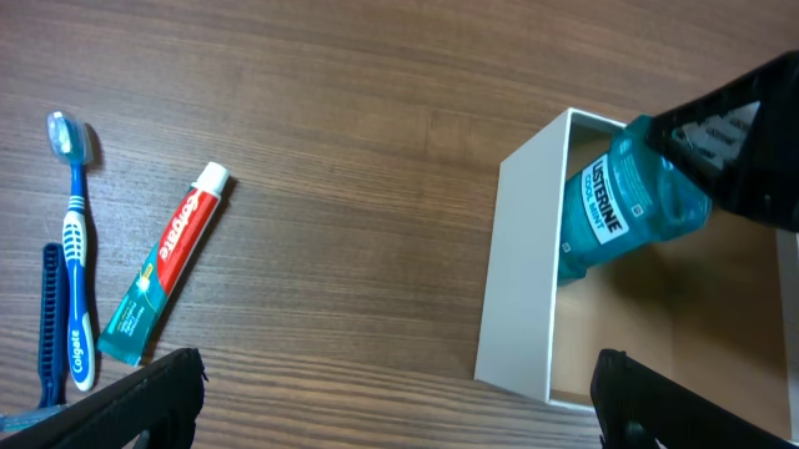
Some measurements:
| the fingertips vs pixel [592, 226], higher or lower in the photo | lower |
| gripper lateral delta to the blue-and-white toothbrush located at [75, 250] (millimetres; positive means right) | -216 |
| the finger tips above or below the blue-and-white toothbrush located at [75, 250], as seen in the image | below |
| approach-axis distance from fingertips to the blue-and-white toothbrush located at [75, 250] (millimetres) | 161 |
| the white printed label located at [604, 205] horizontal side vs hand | right |
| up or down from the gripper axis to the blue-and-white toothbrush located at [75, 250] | down |
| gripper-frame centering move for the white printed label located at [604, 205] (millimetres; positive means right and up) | 124, -24 |
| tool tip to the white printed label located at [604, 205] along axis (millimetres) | 154 |
